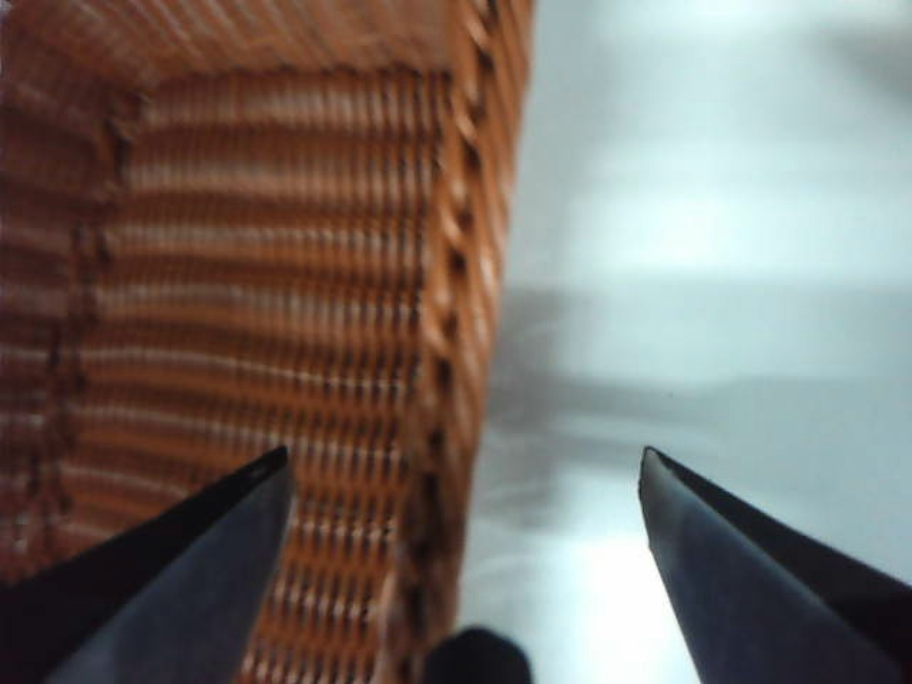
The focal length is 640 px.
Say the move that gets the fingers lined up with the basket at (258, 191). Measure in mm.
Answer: left 70 mm and up 41 mm
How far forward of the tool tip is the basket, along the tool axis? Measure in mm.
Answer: 113 mm
